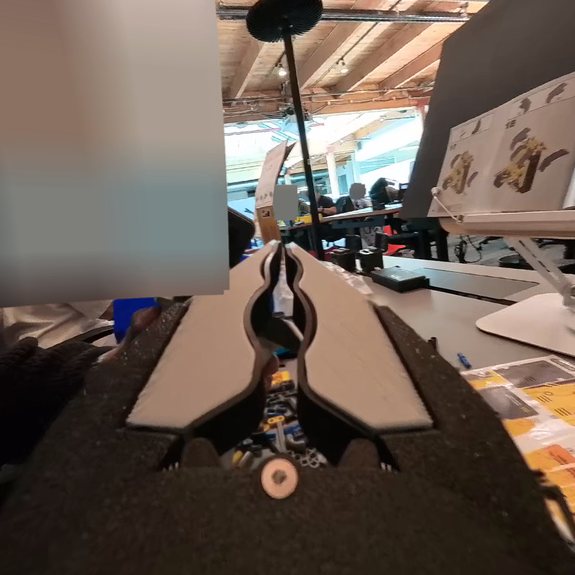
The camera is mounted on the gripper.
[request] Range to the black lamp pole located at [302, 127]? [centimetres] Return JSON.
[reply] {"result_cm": 176.4}
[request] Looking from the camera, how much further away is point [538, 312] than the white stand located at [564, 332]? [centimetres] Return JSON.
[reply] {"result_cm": 5.8}
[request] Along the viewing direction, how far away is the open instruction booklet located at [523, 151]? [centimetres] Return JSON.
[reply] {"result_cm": 32.0}
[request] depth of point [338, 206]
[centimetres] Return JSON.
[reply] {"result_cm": 442.3}
